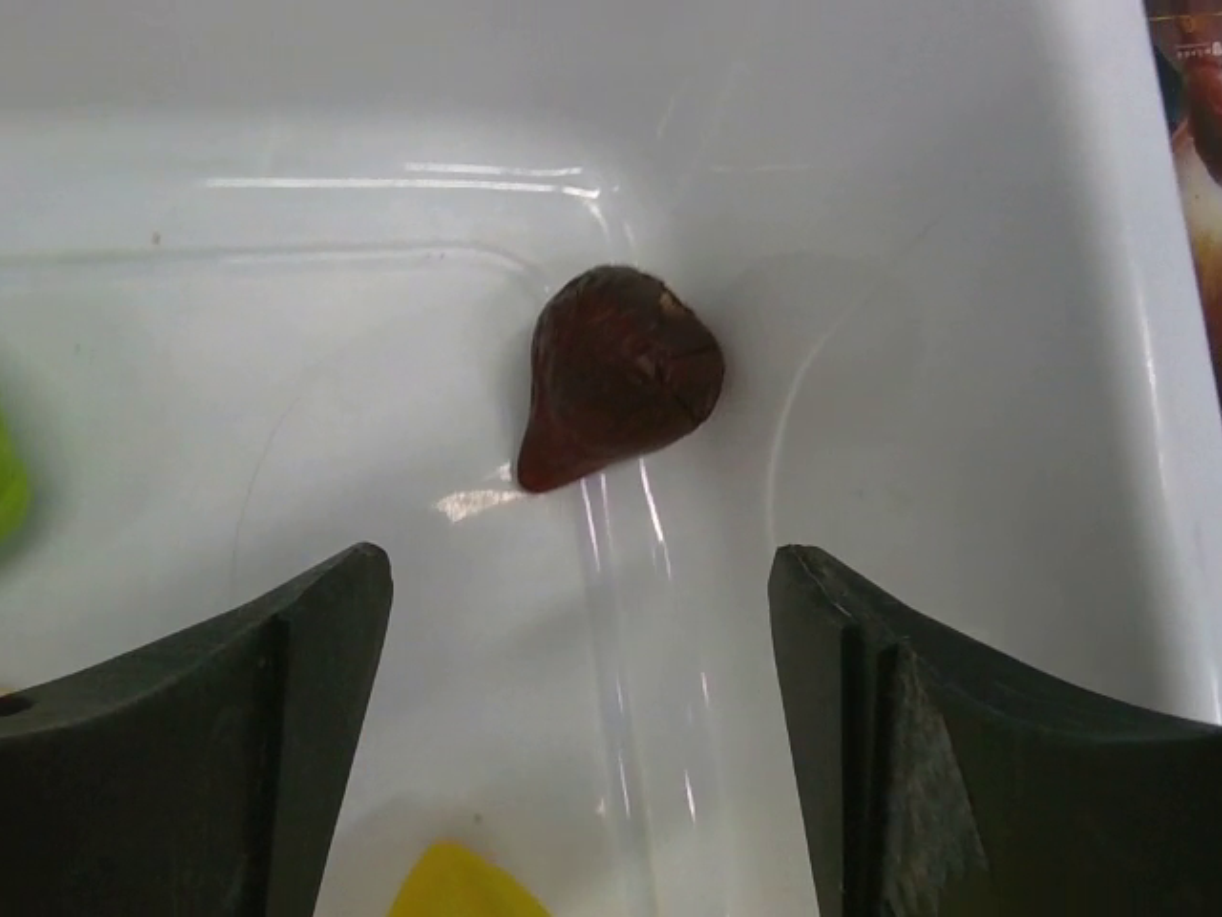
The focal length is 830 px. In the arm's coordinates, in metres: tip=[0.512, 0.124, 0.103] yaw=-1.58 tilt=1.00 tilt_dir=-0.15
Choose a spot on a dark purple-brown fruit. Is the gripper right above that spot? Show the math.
Dark purple-brown fruit: pixel (625, 348)
Where the gripper would land: (522, 561)
Error right in the image ≈ 0.020 m
Error up in the image ≈ 0.051 m
Image right, in the arm's axes = (cos(yaw), sin(yaw)) = (cos(-1.58), sin(-1.58)) = (-0.009, -1.000)
Image up, in the arm's axes = (-sin(yaw), cos(yaw)) = (1.000, -0.009)
Move = error right * image right + error up * image up = 0.020 * (-0.009, -1.000) + 0.051 * (1.000, -0.009) = (0.051, -0.020) m
New position = tip + move = (0.512, 0.124) + (0.051, -0.020) = (0.563, 0.104) m
Distance to move = sqrt(0.051^2 + (-0.020)^2) = 0.055 m
Lined up (within 0.02 m)? 0.055 >= 0.02, so no
